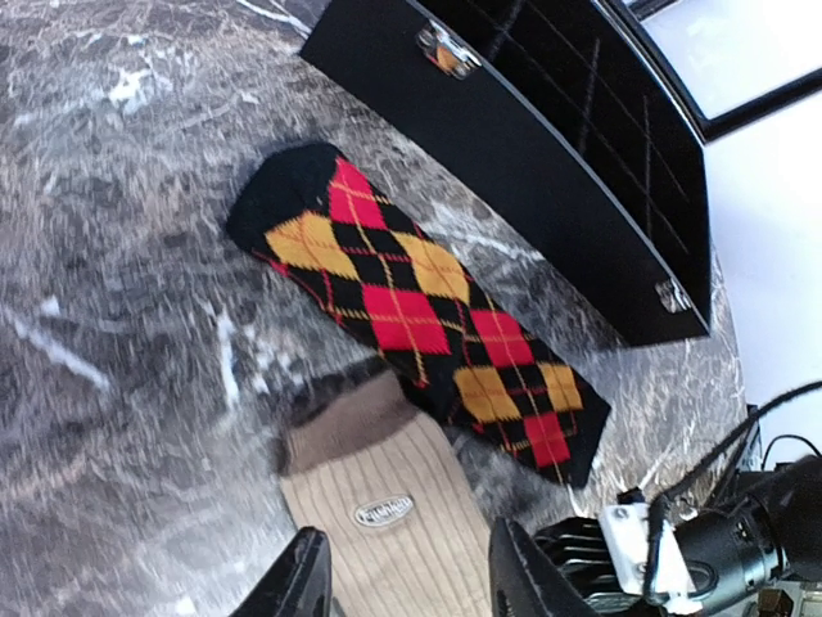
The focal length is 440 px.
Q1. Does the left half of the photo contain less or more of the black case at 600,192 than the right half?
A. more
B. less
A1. B. less

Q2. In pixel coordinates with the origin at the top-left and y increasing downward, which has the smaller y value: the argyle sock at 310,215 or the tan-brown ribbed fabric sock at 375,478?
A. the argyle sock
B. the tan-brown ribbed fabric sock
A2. A. the argyle sock

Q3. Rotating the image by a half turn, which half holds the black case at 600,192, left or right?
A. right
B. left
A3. B. left

